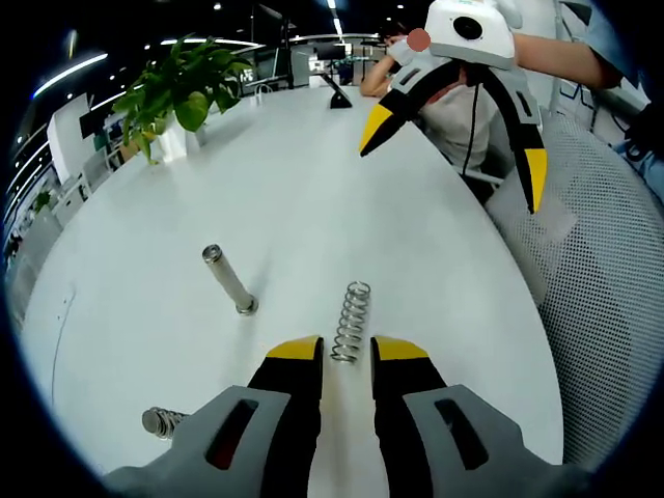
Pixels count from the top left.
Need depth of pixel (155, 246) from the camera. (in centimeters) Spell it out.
nineteen centimetres
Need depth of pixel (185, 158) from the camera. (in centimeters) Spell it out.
forty centimetres
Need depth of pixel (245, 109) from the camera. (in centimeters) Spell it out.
eighty centimetres
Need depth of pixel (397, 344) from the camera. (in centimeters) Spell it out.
ten centimetres
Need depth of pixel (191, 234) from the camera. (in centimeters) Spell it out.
twenty centimetres
